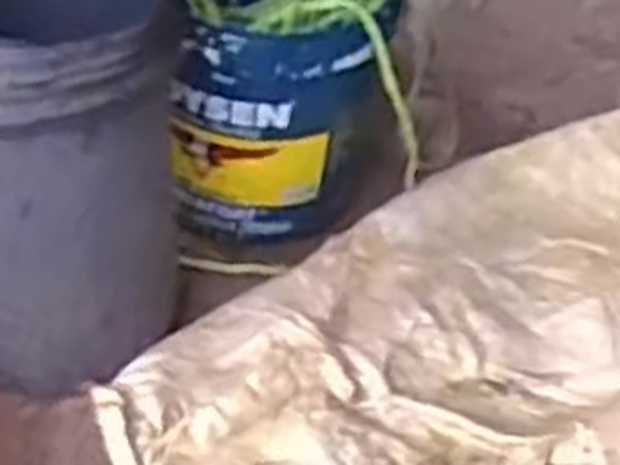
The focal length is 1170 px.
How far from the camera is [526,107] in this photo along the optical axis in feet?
6.00

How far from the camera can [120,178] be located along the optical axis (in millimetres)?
1123

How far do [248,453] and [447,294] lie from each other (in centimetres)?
35.7

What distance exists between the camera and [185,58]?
1219 mm

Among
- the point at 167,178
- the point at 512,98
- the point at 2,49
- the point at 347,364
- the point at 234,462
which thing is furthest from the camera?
the point at 512,98

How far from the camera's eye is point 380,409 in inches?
46.07

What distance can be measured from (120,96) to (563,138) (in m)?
0.68

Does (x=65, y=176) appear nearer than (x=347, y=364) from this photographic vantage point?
Yes

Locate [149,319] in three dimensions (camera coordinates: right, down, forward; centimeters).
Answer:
(-16.3, 8.8, 117.7)

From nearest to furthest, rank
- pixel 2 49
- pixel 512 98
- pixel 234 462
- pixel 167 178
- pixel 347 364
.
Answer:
pixel 2 49 < pixel 234 462 < pixel 347 364 < pixel 167 178 < pixel 512 98

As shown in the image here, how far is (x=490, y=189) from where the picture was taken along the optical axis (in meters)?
1.48

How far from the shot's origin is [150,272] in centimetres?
119.8

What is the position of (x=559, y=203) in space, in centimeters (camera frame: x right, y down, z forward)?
(31.2, -3.6, 148.0)

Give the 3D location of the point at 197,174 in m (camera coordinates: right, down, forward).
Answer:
(-0.133, -0.068, 1.378)

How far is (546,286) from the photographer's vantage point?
1.37 m

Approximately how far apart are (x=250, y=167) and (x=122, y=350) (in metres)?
0.30

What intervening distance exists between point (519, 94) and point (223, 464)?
95.0cm

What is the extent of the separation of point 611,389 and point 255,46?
1.709 feet

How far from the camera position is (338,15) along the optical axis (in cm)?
130.5

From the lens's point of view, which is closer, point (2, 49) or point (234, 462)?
point (2, 49)

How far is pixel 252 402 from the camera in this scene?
3.753 feet

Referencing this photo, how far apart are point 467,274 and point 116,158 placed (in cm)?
47.2

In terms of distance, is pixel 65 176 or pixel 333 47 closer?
pixel 65 176
